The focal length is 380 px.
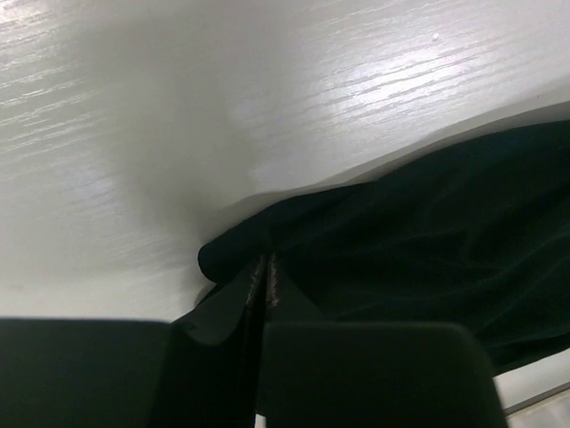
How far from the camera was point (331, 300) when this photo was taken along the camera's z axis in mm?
166

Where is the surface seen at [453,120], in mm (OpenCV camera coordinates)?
(61, -34, 137)

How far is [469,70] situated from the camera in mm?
125

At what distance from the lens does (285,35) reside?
10.1 cm

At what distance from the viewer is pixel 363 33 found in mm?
106

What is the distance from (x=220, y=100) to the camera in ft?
0.350

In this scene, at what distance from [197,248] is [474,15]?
0.118 m

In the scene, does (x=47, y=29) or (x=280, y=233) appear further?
(x=280, y=233)

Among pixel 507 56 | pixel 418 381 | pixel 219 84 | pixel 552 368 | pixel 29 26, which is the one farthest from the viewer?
pixel 552 368

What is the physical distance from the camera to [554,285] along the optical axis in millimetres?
213

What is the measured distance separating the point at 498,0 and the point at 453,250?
9.7cm

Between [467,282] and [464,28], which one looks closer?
[464,28]

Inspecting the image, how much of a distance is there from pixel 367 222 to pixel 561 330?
0.172 meters

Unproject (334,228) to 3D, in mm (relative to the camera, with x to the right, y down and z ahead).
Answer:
(19, 5, 146)

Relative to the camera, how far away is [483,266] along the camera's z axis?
17.3 cm

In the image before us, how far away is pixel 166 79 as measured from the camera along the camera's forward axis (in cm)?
9.9

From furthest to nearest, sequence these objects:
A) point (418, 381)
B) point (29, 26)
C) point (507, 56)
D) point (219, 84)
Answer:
point (507, 56) > point (219, 84) > point (29, 26) > point (418, 381)

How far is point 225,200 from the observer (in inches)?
5.12

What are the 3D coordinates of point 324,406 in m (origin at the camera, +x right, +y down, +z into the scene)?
(0.003, 0.015, 0.030)

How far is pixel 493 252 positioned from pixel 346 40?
4.73 inches

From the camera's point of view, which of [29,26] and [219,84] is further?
[219,84]

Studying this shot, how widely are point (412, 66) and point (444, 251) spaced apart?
3.34 inches

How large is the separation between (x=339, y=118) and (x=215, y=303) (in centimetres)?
7.0
